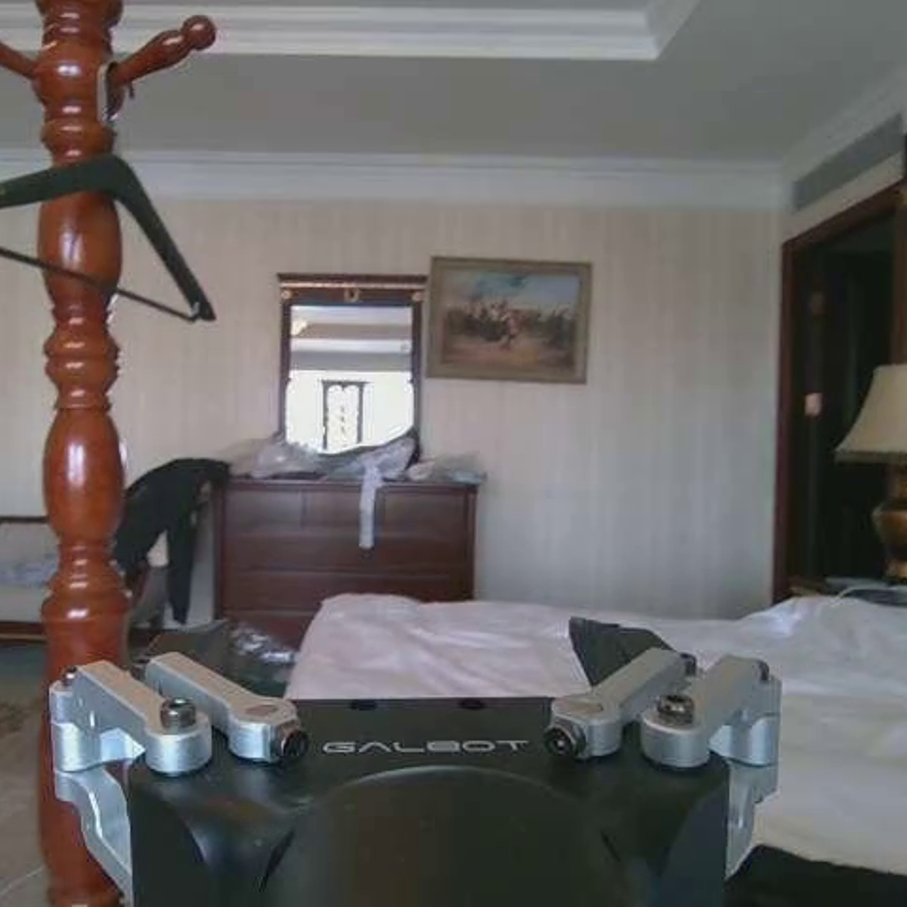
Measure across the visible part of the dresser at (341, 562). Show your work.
Actual size ≈ 114.5 cm
Edge pixels: (216, 560), (473, 565)
Size in pixels = √((473 - 216)² + (565 - 560)²) = 257 px
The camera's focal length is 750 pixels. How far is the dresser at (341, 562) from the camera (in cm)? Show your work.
Depth = focal length · actual size / size in pixels = 750 · 114.5 / 257 = 334.1 cm
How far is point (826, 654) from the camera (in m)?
1.489
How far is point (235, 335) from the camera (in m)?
3.795
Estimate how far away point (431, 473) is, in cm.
334.4
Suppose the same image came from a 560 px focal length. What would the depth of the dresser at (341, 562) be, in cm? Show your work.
Depth = focal length · actual size / size in pixels = 560 · 114.5 / 257 = 249.5 cm
